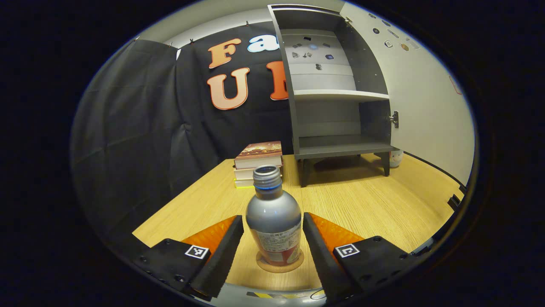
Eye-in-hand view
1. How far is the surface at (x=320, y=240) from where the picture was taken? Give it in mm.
84
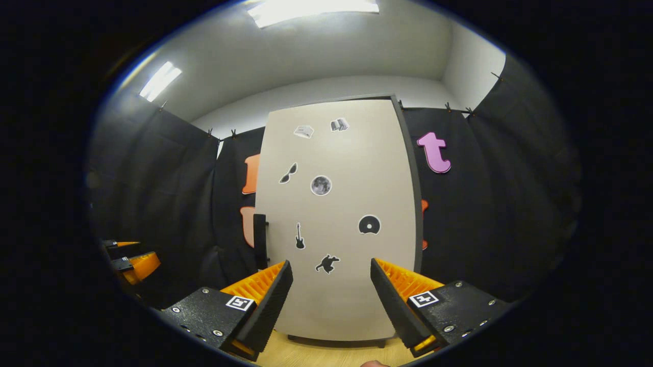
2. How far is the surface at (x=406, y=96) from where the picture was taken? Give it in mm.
1480
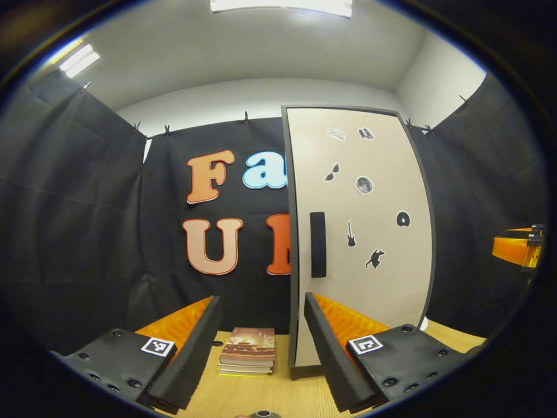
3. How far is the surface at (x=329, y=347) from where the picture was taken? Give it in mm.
67
